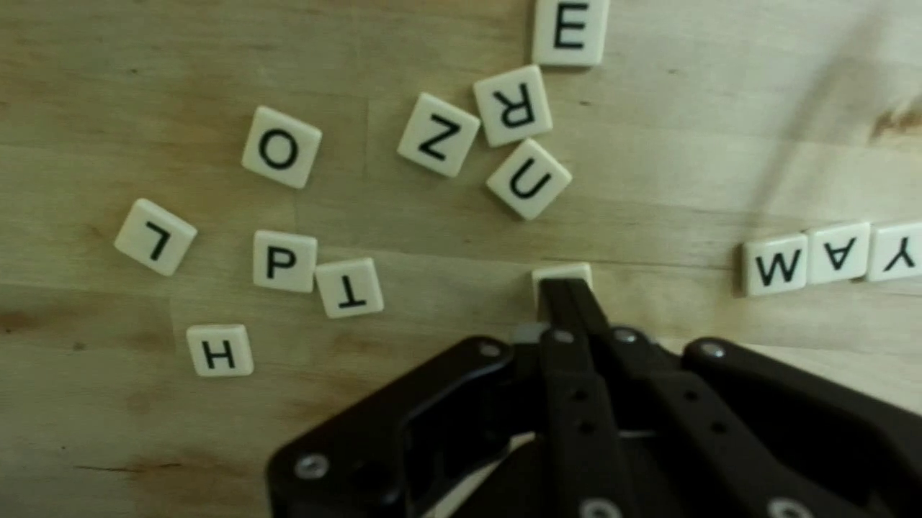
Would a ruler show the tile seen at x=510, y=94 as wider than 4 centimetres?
no

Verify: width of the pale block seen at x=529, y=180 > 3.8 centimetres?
no

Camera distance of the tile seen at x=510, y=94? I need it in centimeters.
14.5 centimetres

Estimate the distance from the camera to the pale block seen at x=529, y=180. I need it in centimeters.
15.5 centimetres

